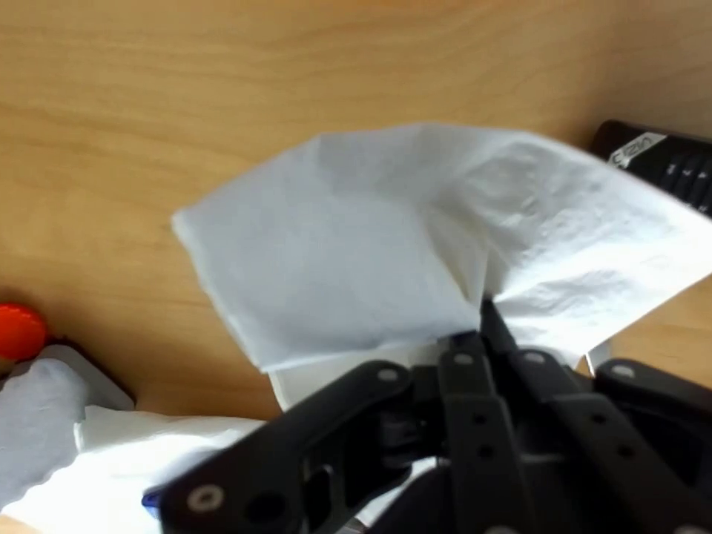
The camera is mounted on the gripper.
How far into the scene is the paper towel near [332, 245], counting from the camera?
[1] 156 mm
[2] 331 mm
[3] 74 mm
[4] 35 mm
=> [1] 156 mm
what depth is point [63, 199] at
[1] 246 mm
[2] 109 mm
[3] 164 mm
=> [1] 246 mm
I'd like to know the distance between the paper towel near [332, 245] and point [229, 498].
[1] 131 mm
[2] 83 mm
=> [2] 83 mm
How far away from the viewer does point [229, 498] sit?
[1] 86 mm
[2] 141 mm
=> [1] 86 mm
